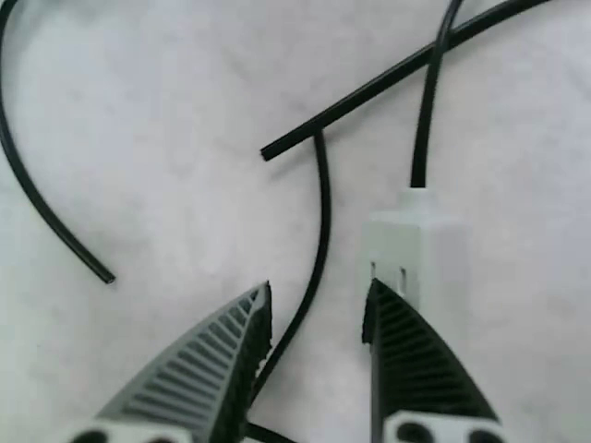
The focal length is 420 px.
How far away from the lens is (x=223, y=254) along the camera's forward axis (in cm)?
15.3

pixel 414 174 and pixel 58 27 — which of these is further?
pixel 58 27

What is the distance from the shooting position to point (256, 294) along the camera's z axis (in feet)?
0.396

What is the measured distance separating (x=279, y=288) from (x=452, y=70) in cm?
9.3

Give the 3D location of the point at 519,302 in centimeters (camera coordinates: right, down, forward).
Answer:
(7.2, 2.6, 13.6)

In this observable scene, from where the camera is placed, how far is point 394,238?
0.432ft

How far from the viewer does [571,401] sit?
136 millimetres

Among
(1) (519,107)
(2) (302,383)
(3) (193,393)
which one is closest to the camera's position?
(3) (193,393)

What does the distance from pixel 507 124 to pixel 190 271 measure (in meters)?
0.119

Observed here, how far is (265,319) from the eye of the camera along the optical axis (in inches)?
4.63

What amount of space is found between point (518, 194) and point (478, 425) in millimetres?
82

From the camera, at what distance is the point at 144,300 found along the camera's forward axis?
161 mm

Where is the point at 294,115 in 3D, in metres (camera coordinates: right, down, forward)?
(-0.001, -0.037, 0.143)

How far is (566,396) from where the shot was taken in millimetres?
136

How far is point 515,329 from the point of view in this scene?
13.7cm

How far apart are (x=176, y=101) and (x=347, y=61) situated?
0.062m

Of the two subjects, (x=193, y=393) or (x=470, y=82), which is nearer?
(x=193, y=393)

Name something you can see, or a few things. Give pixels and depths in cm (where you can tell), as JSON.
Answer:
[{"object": "white plug", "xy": [416, 250], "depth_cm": 12.5}, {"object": "thin black cord", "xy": [323, 240]}]
